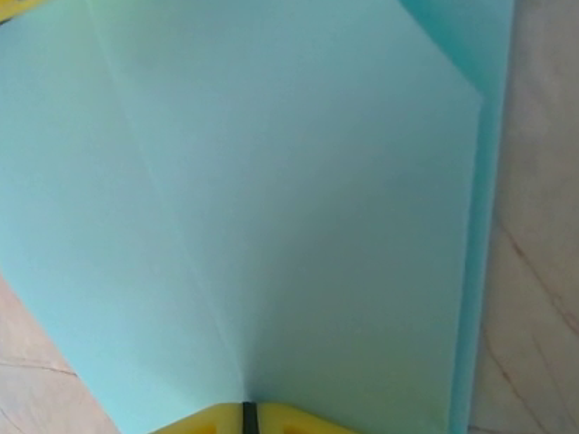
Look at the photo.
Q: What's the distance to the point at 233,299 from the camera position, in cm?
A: approx. 8.5 cm
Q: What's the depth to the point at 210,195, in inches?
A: approx. 3.2 in
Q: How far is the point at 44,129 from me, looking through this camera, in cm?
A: approx. 9.3 cm
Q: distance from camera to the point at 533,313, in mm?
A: approx. 66 mm
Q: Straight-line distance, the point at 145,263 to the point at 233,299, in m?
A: approx. 0.018 m
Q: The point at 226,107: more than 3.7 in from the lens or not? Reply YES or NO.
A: NO
